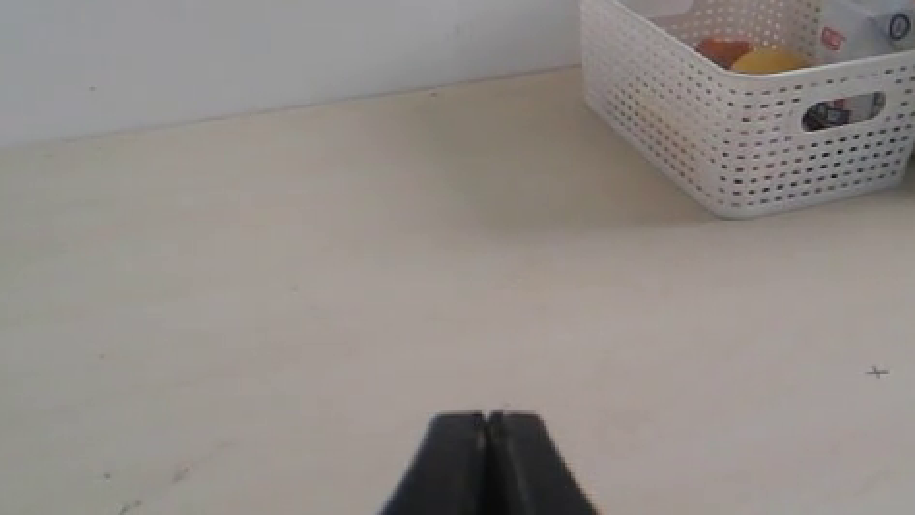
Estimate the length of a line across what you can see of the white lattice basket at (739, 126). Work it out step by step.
Real span ≈ 22.0 cm
Opposite edges: (581, 23), (912, 148)
Span in pixels = √((912 - 581)² + (148 - 23)²) = 354 px
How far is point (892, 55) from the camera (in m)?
0.512
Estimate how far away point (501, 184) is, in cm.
58.4
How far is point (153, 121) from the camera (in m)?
0.663
